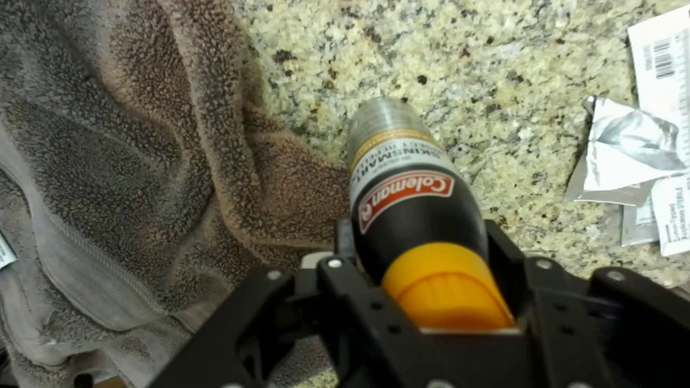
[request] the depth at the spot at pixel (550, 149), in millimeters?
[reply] approx. 269 millimeters
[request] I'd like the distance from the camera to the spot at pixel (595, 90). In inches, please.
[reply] approx. 9.9 inches
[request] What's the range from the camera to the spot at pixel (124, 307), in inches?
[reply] approx. 10.7 inches
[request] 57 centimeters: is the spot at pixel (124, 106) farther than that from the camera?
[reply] no
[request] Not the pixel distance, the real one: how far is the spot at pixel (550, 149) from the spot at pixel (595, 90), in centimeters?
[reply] approx. 4.4 centimeters
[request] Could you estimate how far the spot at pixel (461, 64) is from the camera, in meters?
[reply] approx. 0.243 meters
